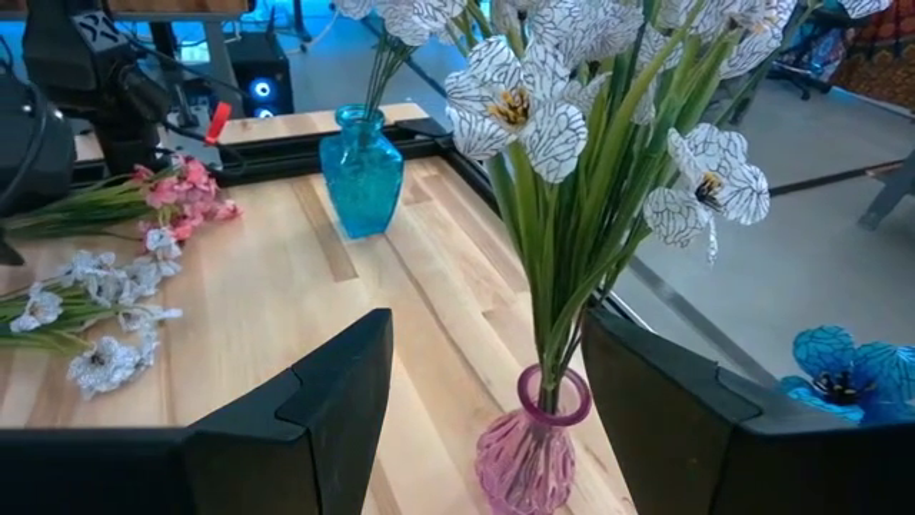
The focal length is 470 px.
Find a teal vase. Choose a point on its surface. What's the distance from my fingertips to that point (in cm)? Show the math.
Where the fingertips would meet: at (500, 331), depth ≈ 10.9 cm
Teal vase: at (360, 158), depth ≈ 44.3 cm
Forward = object depth - fingertip depth = 44.3 - 10.9 = 33.4 cm
Right of the fingertips ≈ -10.0 cm
Down from the fingertips ≈ -10.8 cm
Distance = sqrt(forward^2 + right^2 + down^2) = sqrt(33.4^2 + (-10.0)^2 + (-10.8)^2) = 36.5 cm
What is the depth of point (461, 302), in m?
0.432
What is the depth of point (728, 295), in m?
1.848
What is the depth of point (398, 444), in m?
0.318
